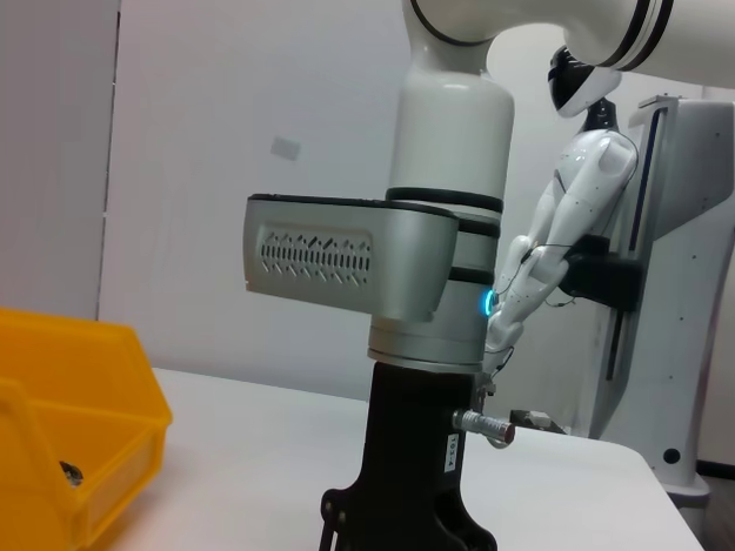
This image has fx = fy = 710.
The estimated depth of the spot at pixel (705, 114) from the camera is 6.0 feet.
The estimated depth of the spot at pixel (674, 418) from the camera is 6.5 feet.
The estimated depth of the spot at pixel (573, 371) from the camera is 8.0 feet.
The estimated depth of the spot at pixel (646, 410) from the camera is 6.5 feet.
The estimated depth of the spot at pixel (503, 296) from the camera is 6.4 feet.
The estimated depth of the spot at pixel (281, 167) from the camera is 2.6 feet.
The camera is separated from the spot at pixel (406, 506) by 1.1 feet.
